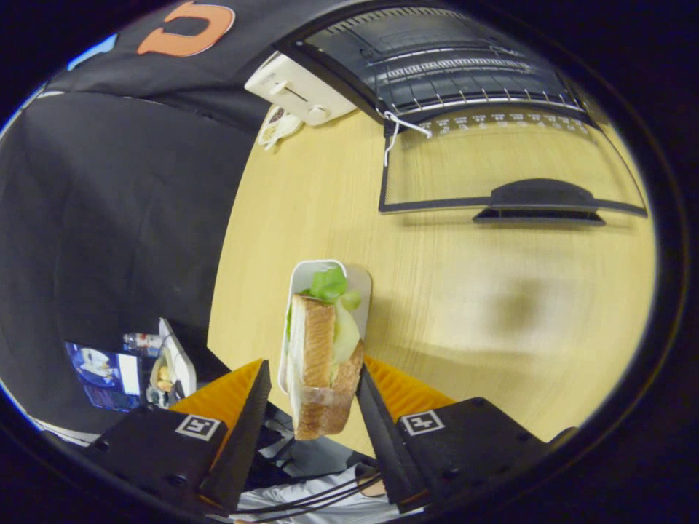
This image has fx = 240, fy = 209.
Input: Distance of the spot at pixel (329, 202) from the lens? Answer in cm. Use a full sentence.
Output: The spot at pixel (329, 202) lies at roughly 30.0 centimetres from the camera.
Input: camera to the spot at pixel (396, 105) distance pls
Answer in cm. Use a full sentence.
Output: The spot at pixel (396, 105) lies at roughly 20.5 centimetres from the camera.
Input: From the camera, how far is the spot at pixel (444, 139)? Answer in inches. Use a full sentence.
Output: The z-distance from the camera to the spot at pixel (444, 139) is 8.1 inches.
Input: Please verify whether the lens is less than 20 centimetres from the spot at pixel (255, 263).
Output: No.
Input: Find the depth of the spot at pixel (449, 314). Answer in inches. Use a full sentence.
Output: Relative to the camera, the spot at pixel (449, 314) sits at a depth of 7.4 inches.
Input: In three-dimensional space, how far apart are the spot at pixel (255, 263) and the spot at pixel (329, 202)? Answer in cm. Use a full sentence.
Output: A straight line from the spot at pixel (255, 263) to the spot at pixel (329, 202) would be 18.8 centimetres long.
